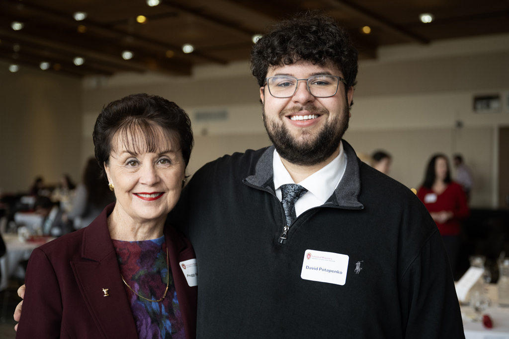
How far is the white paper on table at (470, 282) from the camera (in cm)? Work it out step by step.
Opposite edges: (478, 267), (459, 301)
Real size ~ 25.9 cm
Size in pixels = sqrt((478 - 459)**2 + (301 - 267)**2) = 39 px
Focal length ~ 450 px
Distance = focal length * real size / size in pixels = 450 * 25.9 / 39 = 298.8 cm
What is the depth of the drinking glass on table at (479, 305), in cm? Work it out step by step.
Opposite edges: (478, 290), (478, 320)
Real size ~ 18.1 cm
Size in pixels = 320 - 290 = 30 px
Distance = focal length * real size / size in pixels = 450 * 18.1 / 30 = 271.5 cm
